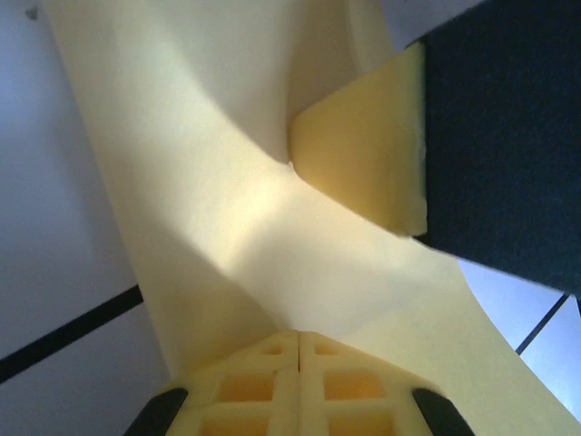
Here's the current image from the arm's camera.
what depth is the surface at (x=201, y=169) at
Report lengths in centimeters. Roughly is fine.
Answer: 8 centimeters
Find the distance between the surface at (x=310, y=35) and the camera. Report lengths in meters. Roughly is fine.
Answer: 0.09 meters
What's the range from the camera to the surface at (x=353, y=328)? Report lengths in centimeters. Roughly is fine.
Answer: 11 centimeters
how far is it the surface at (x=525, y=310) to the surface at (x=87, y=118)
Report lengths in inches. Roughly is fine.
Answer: 7 inches
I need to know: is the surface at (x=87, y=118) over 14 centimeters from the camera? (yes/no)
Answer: No
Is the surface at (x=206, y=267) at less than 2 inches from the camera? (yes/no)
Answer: No
